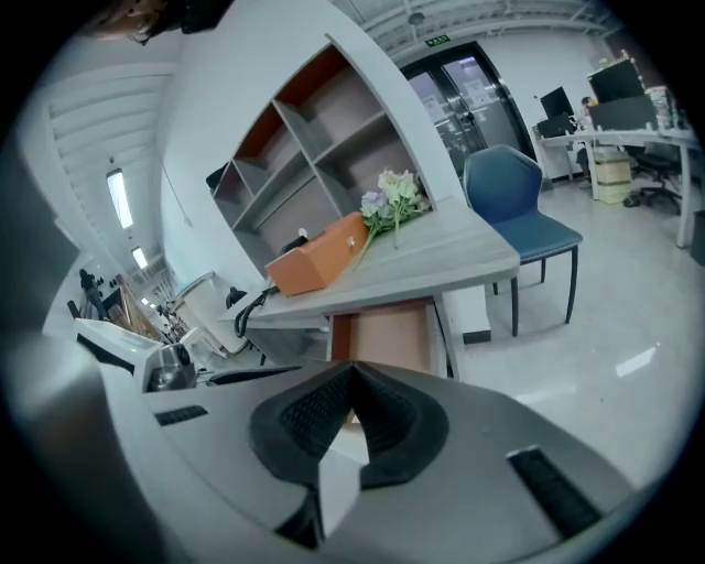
Query: Would the spot at (272, 390) be more than 30 millimeters from the camera in this shot? Answer yes or no.
Result: Yes.
Query: So how much further back is the spot at (354, 195) than the drawer near (389, 337), then?
Result: 269 millimeters.
Query: The spot at (345, 128) further away than the spot at (235, 270)? Answer yes or no.
Result: No.
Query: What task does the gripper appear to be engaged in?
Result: The gripper appears to be opening or closing a drawer in a desk.
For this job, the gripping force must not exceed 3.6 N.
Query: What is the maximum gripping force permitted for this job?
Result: 3.6 N
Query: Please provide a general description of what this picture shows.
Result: A wide-angle view from a gripper shows an office with a grey desk and an open drawer, an orange box and artificial-looking flowers on the desktop, wall shelves, and a blue chair nearby.
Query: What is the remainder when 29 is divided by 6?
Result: The remainder is 5.
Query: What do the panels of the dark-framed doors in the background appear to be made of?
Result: The door panels appear to be made of glass.
